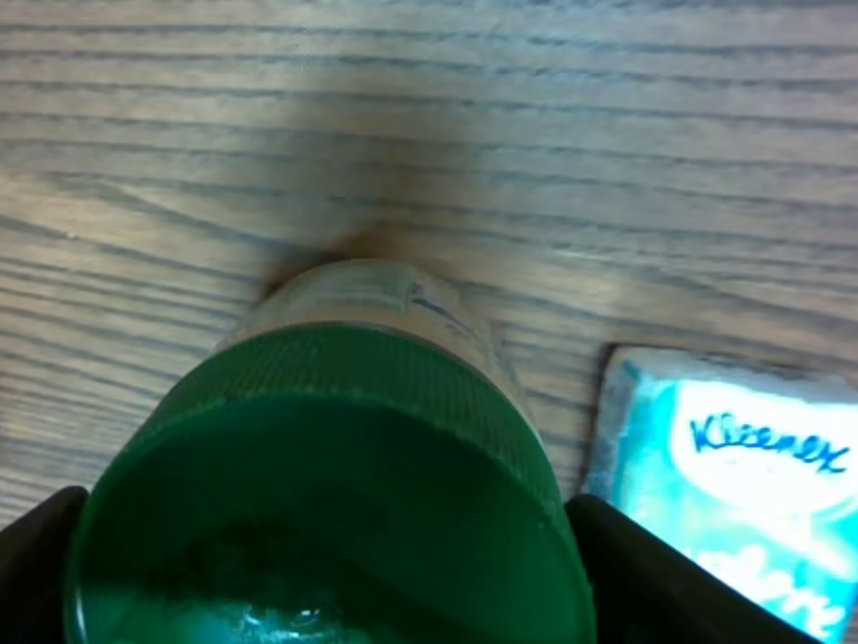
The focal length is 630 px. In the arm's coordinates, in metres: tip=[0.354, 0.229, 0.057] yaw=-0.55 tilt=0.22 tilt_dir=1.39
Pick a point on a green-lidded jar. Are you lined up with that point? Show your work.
Green-lidded jar: pixel (322, 509)
Where the gripper would land: (344, 523)
Gap right in the image ~ 0.000 m
Gap up in the image ~ 0.016 m
Image right, in the arm's axes = (cos(yaw), sin(yaw)) = (cos(-0.55), sin(-0.55)) = (0.853, -0.523)
Image up, in the arm's axes = (-sin(yaw), cos(yaw)) = (0.523, 0.853)
Move = gap right * image right + gap up * image up = 0.000 * (0.853, -0.523) + 0.016 * (0.523, 0.853) = (0.008, 0.014) m
Goal = tip + move = (0.354, 0.229) + (0.008, 0.014) = (0.362, 0.243) m
Distance to move = sqrt(0.008**2 + 0.014**2) = 0.016 m
Lined up (within 0.02 m)? 0.016 < 0.02, so yes
